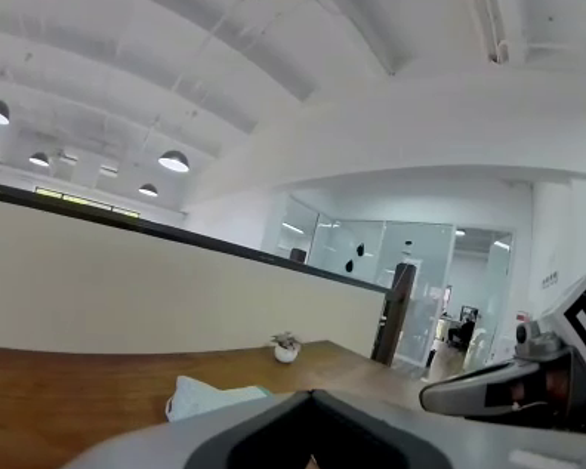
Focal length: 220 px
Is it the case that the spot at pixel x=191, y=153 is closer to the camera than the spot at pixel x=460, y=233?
No
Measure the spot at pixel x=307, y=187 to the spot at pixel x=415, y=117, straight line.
5.7 feet
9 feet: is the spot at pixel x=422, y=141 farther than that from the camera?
No
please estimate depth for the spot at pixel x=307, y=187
11.1 feet
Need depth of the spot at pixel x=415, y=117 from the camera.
7.0 feet
